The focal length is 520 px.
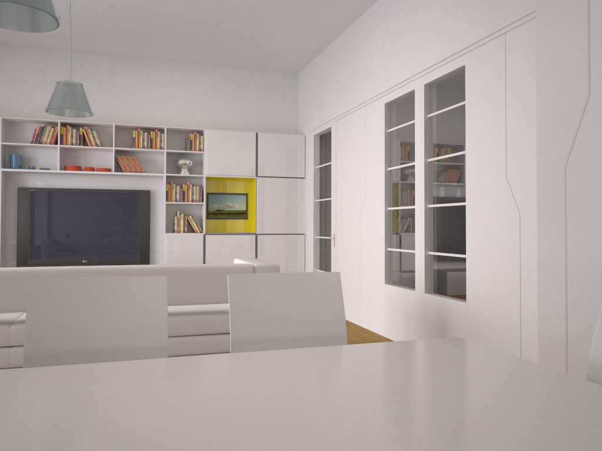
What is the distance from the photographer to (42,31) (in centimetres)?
303

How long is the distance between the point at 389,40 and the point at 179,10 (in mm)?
2353

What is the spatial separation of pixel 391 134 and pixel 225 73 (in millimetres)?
3504

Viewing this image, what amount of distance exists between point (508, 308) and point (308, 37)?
4.38 m

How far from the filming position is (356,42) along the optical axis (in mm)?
5967

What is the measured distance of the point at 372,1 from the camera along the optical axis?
5.48 meters

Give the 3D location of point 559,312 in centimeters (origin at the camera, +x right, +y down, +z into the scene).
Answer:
(144, 49, 292)

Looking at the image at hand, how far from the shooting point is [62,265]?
6.94m

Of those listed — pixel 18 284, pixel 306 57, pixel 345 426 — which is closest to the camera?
pixel 345 426

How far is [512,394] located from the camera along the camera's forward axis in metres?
1.24

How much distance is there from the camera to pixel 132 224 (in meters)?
7.20

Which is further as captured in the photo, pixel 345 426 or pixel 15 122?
pixel 15 122

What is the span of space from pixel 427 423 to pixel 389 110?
4.56 meters

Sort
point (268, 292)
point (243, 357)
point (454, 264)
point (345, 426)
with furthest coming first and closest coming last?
point (454, 264) → point (268, 292) → point (243, 357) → point (345, 426)

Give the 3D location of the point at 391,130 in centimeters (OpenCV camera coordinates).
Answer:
(91, -96, 524)

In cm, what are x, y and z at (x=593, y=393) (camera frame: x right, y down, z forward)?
(70, 40, 125)

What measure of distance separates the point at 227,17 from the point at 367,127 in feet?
6.71

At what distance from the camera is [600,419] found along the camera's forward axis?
108 cm

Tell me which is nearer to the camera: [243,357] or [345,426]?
[345,426]

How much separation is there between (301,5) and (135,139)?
9.71 ft

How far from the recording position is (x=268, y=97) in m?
7.96

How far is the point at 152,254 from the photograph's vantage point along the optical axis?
7.35m
